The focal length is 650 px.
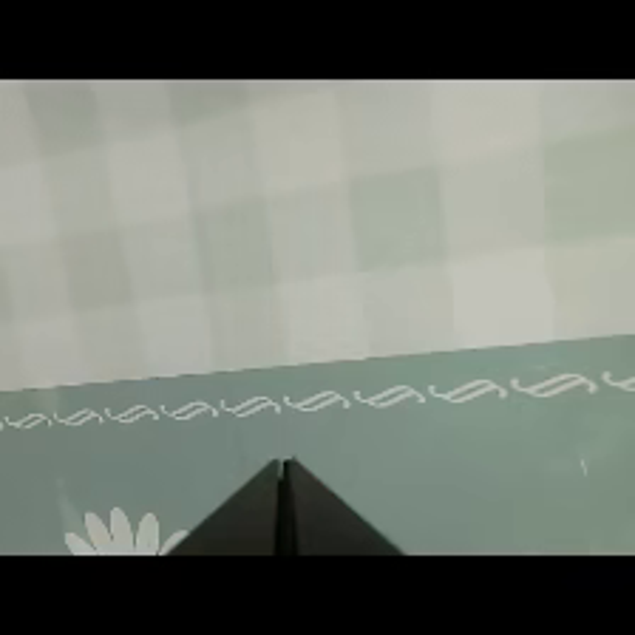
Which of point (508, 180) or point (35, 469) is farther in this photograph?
point (35, 469)

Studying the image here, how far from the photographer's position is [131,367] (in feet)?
1.173

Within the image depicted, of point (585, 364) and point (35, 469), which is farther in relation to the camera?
point (35, 469)

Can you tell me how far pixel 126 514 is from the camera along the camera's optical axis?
38.3cm

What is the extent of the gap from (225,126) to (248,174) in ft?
0.083

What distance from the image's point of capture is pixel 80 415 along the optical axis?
379mm

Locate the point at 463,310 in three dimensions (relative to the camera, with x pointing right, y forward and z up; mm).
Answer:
(84, 290, 19)

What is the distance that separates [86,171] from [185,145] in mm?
60

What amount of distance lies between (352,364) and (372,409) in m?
0.024

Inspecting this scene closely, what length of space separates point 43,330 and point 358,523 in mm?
276

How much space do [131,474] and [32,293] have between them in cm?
11.8

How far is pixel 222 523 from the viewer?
146 millimetres

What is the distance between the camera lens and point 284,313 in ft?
1.050

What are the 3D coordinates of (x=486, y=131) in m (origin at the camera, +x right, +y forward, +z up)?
(0.088, 0.272, 0.092)

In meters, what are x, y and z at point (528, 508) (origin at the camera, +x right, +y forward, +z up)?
(0.116, 0.297, -0.071)

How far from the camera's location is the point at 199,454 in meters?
0.356

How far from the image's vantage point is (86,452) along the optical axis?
38.3cm

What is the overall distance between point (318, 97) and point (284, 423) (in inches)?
6.21

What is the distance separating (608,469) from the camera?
28.2 cm

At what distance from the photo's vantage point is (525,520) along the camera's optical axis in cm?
29.5

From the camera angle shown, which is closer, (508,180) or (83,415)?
(508,180)
